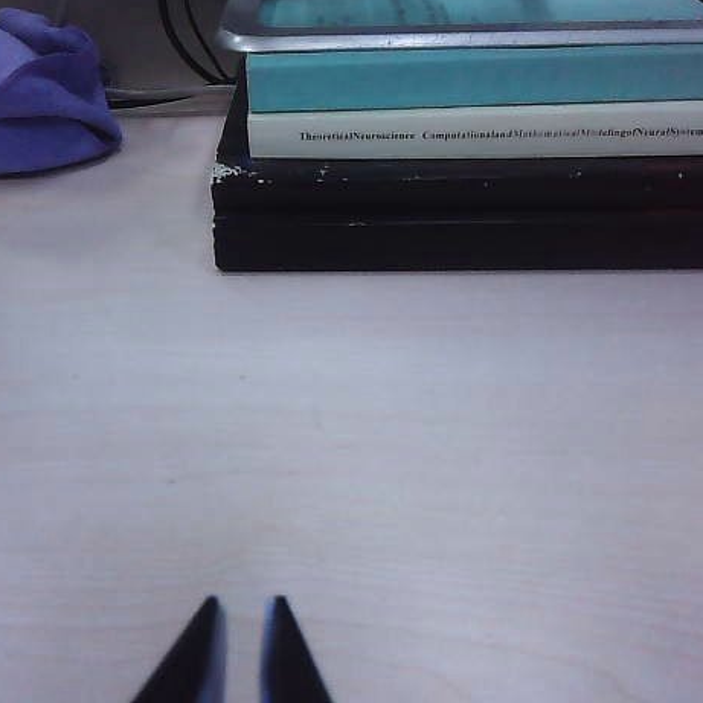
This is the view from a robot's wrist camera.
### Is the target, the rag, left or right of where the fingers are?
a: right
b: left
b

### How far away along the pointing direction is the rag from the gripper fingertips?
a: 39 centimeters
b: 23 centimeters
a

